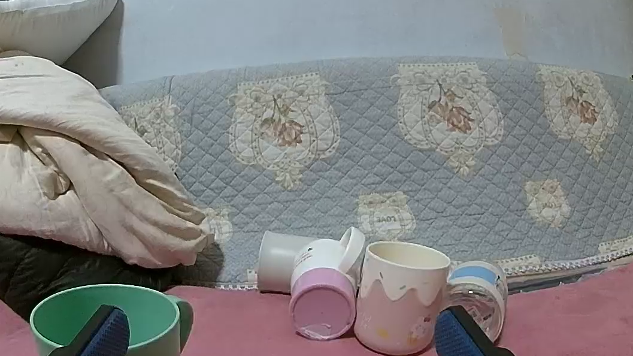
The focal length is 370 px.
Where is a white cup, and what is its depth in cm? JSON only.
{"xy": [277, 262], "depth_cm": 44.5}
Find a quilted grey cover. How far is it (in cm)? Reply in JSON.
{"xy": [433, 157], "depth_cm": 56.6}
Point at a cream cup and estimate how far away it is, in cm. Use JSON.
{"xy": [400, 301], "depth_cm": 29.9}
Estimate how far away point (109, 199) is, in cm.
41.7
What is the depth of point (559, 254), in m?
0.469
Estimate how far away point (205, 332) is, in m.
0.354
